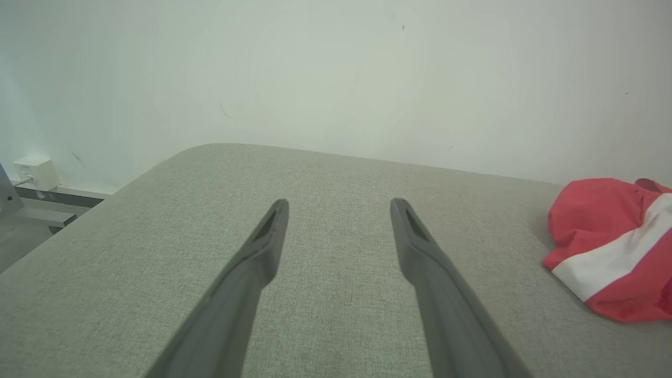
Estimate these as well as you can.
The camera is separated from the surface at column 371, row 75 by 22.9 inches.
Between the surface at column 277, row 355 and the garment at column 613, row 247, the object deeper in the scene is the garment at column 613, row 247.
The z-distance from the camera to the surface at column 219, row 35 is 21.9 inches.
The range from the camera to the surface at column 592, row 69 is 21.7 inches.
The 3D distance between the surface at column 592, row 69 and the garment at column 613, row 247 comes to 22.0 inches.
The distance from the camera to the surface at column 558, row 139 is 24.7 inches.
